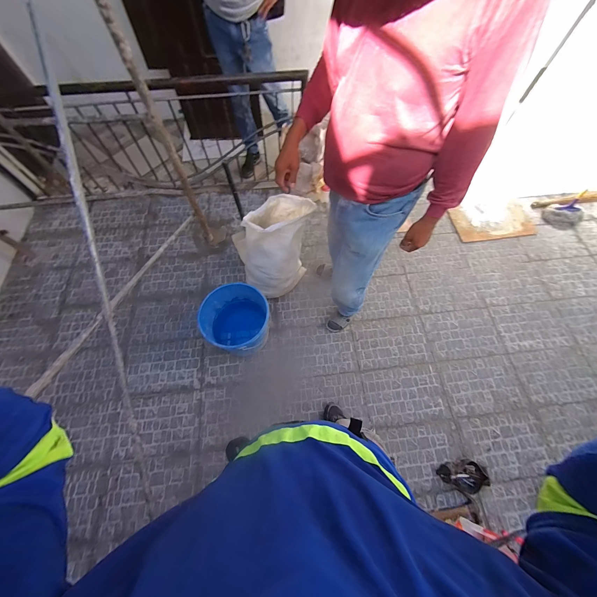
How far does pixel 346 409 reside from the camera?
1427 millimetres

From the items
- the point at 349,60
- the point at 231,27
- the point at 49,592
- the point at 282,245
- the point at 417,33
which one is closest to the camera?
the point at 49,592

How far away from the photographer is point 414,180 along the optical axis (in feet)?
2.384

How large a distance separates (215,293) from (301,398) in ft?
2.458

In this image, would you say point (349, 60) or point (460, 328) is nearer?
point (349, 60)

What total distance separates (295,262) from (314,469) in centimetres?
119.7

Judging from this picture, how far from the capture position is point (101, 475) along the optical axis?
50.51 inches

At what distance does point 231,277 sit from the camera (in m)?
1.794

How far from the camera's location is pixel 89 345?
1.561 meters

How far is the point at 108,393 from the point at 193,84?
6.203 ft

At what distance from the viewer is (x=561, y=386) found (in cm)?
148.8

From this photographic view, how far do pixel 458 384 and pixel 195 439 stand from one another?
4.954ft

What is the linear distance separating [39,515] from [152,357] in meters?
1.535

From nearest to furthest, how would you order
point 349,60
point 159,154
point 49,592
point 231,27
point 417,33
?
point 49,592
point 417,33
point 349,60
point 231,27
point 159,154

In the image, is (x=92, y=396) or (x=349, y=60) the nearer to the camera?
(x=349, y=60)

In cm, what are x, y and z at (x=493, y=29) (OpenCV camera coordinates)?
(32.5, -45.0, 42.7)

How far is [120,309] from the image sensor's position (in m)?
1.659

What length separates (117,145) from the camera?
210.7 cm

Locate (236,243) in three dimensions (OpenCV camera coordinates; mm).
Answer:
(-457, -408, 1884)

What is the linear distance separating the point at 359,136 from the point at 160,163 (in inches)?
80.08

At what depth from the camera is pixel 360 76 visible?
578 mm

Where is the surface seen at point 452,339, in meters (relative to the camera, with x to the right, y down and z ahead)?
(0.974, 0.261, 1.614)
